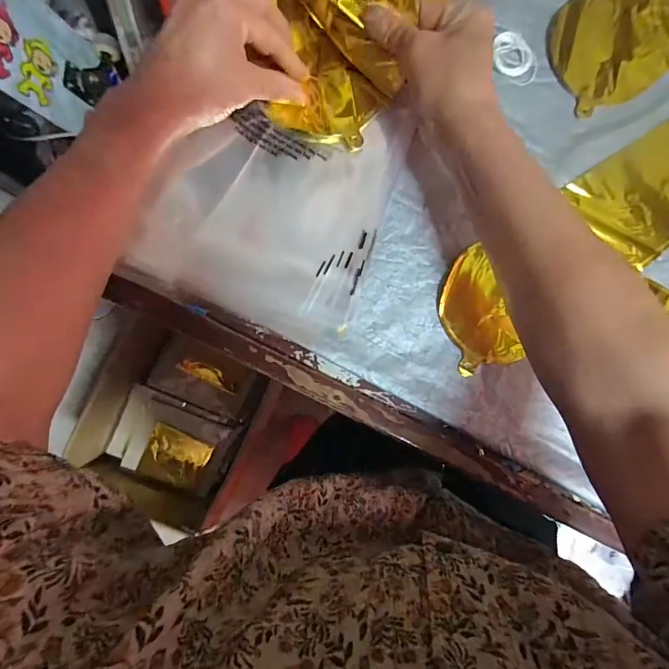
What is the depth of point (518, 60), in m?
0.379
